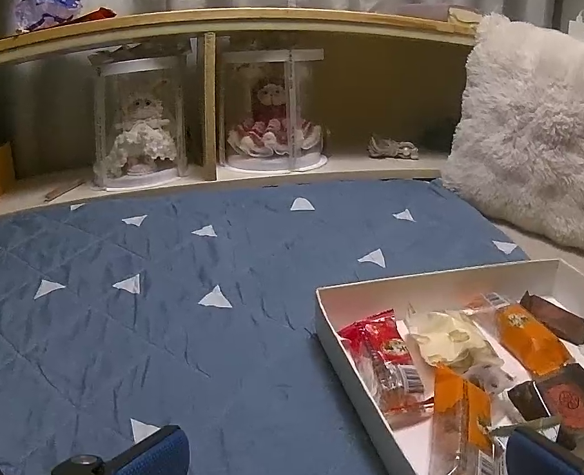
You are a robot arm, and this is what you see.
Operator: Given the spot at pixel 371,164 and the wooden shelf seen at 194,22, return the one closer to the camera.
Robot: wooden shelf seen at 194,22
Operator: i need the depth for the spot at pixel 143,371
[centimetres] Digits only.
Robot: 40.8
Operator: Let me know the depth of the spot at pixel 282,3. [centimetres] Digits only.
Robot: 100.4
